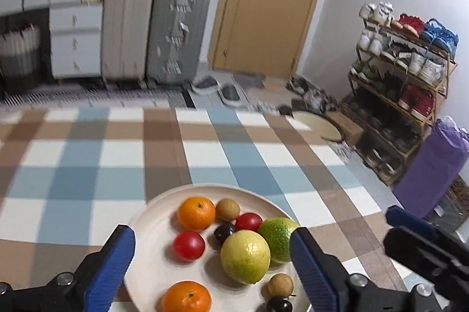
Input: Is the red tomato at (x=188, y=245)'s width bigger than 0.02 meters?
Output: yes
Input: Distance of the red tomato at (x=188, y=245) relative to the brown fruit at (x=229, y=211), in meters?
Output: 0.069
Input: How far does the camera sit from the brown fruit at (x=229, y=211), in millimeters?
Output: 277
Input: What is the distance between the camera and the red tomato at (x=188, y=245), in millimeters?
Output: 228
